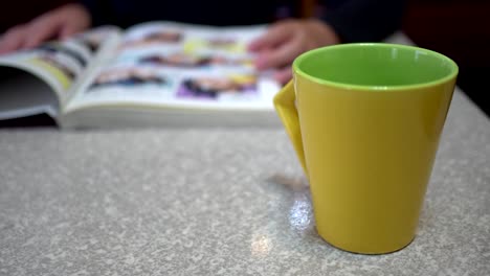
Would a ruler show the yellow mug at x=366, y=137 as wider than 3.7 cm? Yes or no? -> yes
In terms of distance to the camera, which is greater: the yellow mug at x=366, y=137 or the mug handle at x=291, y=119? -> the mug handle
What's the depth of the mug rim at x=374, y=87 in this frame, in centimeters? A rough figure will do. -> approximately 37 cm
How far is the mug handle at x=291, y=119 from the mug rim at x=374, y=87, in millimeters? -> approximately 85 mm
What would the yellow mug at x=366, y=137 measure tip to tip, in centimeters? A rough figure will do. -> approximately 11 cm
